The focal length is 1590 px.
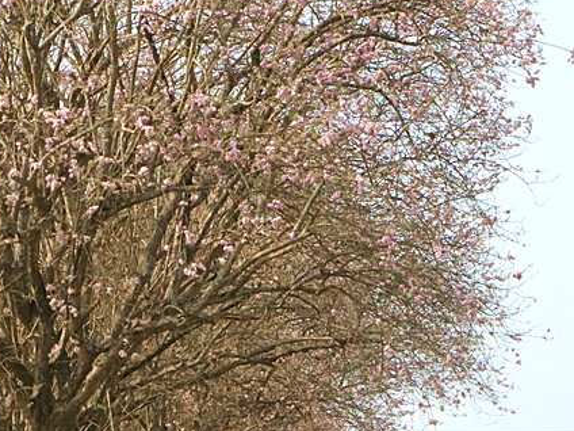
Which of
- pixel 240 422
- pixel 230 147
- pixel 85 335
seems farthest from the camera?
pixel 240 422

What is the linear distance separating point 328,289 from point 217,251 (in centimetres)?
124

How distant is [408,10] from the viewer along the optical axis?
14.7 m

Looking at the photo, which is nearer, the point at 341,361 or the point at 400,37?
the point at 400,37

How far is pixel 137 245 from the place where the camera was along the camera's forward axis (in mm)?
19033

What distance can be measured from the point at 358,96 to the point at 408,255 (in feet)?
6.76

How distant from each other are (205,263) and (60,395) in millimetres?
2019

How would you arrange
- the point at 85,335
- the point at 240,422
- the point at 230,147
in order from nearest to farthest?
1. the point at 230,147
2. the point at 85,335
3. the point at 240,422

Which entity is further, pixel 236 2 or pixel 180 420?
pixel 180 420

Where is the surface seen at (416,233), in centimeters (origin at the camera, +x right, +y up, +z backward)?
(125, -18, -1545)

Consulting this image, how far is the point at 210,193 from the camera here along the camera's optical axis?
51.7 ft

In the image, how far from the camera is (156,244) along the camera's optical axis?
1567 centimetres

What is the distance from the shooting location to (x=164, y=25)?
48.3 ft

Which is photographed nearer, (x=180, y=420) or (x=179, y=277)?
(x=179, y=277)

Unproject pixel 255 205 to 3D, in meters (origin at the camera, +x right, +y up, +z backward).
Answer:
(-0.31, 0.10, -15.40)

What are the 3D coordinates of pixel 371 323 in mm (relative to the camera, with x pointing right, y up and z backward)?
(944, -1202, -17756)

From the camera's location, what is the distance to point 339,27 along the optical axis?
1477cm

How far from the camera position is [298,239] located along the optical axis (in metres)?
15.0

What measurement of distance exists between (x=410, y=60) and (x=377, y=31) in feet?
1.83

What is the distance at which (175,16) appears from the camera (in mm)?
14658

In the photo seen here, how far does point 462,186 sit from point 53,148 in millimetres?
4296

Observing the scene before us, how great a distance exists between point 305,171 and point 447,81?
5.73 ft

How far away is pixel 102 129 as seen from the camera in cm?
1466
